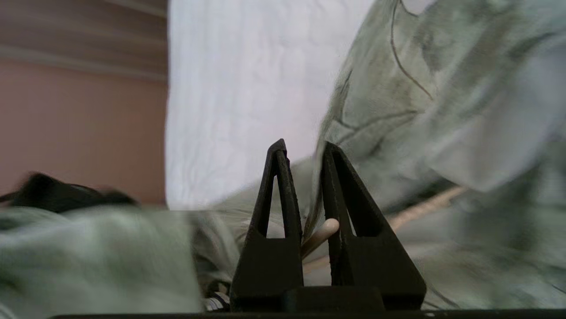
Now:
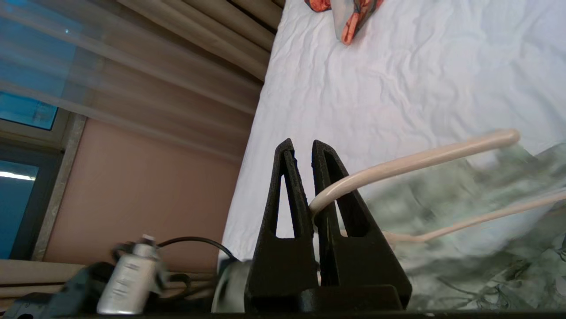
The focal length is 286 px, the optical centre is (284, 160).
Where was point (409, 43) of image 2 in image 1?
out of view
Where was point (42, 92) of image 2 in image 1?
out of view
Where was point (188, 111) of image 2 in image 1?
[90, 28]
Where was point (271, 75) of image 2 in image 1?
out of view
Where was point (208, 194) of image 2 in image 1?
[149, 128]
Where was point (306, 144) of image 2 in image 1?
[228, 41]
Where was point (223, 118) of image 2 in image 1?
[141, 31]
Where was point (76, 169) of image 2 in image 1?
out of view
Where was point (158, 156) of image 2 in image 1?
[70, 93]
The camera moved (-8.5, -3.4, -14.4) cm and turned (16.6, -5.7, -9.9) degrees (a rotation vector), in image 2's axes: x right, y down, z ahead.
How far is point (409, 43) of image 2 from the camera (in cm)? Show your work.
In image 1: out of view, so can't triangulate
Depth ≈ 60.4 cm
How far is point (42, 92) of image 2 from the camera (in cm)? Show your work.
In image 1: out of view, so can't triangulate
Depth ≈ 111.7 cm
